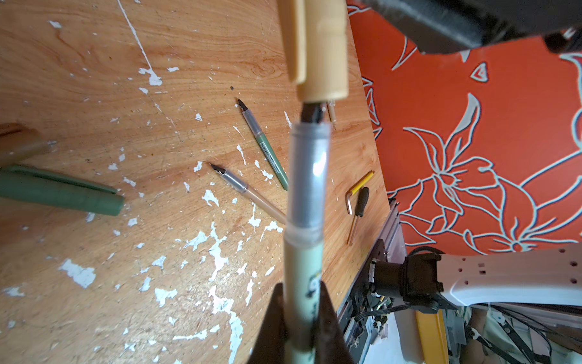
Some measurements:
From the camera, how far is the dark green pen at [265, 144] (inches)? It's 10.3 inches away.
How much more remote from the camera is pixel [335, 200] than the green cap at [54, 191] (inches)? 10.7 inches behind.
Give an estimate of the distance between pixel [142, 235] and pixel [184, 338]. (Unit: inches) Roughly 3.4 inches.
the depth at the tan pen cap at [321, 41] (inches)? I'd say 1.8 inches.
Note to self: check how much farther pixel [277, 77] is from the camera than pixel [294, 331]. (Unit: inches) By about 9.2 inches.
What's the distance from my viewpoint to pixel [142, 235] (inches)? It's about 6.6 inches away.
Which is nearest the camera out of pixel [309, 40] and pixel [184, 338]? Pretty sure it's pixel [309, 40].
